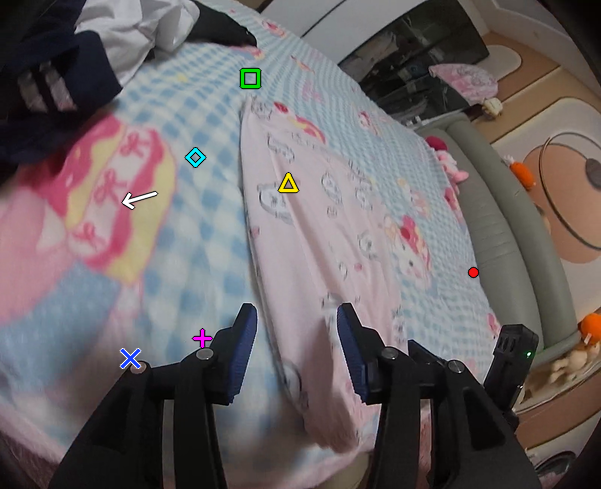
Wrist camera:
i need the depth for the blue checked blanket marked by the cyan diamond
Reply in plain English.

About 16 centimetres from the camera.

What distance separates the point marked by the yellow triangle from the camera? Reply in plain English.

It's roughly 23 centimetres from the lens.

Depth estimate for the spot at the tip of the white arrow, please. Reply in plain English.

Around 11 centimetres.

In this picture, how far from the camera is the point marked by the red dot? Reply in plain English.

It's 69 centimetres away.

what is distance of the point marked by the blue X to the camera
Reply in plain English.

Maybe 8 centimetres.

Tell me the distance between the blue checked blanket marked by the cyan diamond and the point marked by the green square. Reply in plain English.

My estimate is 27 centimetres.

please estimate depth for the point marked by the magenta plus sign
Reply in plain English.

Depth: 11 centimetres.

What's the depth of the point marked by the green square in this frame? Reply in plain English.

Somewhere near 31 centimetres.

